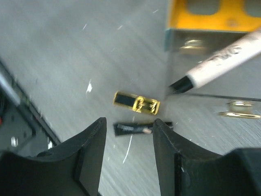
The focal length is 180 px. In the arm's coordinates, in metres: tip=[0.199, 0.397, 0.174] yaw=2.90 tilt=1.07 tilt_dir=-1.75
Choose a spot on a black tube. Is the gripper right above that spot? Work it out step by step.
Black tube: at (133, 129)
Spot straight below the gripper: (140, 128)
Offset right in the image ≈ -0.012 m
Offset up in the image ≈ -0.002 m
Image right, in the arm's axes = (cos(yaw), sin(yaw)) = (cos(2.90), sin(2.90)) = (-0.971, 0.239)
Image up, in the arm's axes = (-sin(yaw), cos(yaw)) = (-0.239, -0.971)
Move = offset right · image right + offset up · image up = -0.012 · (-0.971, 0.239) + (-0.002) · (-0.239, -0.971) = (0.012, -0.001) m
Goal = tip + move = (0.199, 0.397) + (0.012, -0.001) = (0.211, 0.396) m
Distance to move = √(0.012² + (-0.001)²) = 0.012 m
Lined up (within 0.02 m)? 0.012 < 0.02, so yes
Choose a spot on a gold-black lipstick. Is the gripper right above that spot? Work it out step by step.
Gold-black lipstick: at (136, 103)
Spot straight below the gripper: (140, 128)
Offset right in the image ≈ -0.005 m
Offset up in the image ≈ 0.039 m
Image right, in the arm's axes = (cos(yaw), sin(yaw)) = (cos(2.90), sin(2.90)) = (-0.971, 0.239)
Image up, in the arm's axes = (-sin(yaw), cos(yaw)) = (-0.239, -0.971)
Move = offset right · image right + offset up · image up = -0.005 · (-0.971, 0.239) + 0.039 · (-0.239, -0.971) = (-0.004, -0.039) m
Goal = tip + move = (0.199, 0.397) + (-0.004, -0.039) = (0.195, 0.358) m
Distance to move = √((-0.004)² + (-0.039)²) = 0.039 m
Lined up (within 0.02 m)? 0.039 ≥ 0.02, so no
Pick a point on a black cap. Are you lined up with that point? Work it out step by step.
Black cap: at (182, 84)
Spot straight below the gripper: (140, 128)
Offset right in the image ≈ 0.057 m
Offset up in the image ≈ 0.047 m
Image right, in the arm's axes = (cos(yaw), sin(yaw)) = (cos(2.90), sin(2.90)) = (-0.971, 0.239)
Image up, in the arm's axes = (-sin(yaw), cos(yaw)) = (-0.239, -0.971)
Move = offset right · image right + offset up · image up = 0.057 · (-0.971, 0.239) + 0.047 · (-0.239, -0.971) = (-0.067, -0.032) m
Goal = tip + move = (0.199, 0.397) + (-0.067, -0.032) = (0.132, 0.365) m
Distance to move = √((-0.067)² + (-0.032)²) = 0.074 m
Lined up (within 0.02 m)? 0.074 ≥ 0.02, so no
